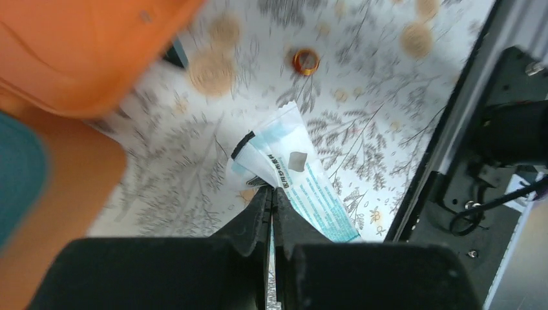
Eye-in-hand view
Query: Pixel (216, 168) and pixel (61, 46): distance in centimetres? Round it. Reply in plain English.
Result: About 14 cm apart.
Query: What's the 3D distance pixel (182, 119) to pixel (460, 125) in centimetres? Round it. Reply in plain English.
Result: It's about 30 cm.
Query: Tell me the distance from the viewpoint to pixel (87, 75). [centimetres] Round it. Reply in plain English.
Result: About 15 cm from the camera.
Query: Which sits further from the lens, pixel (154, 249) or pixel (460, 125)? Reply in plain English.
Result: Pixel (460, 125), I'd say.
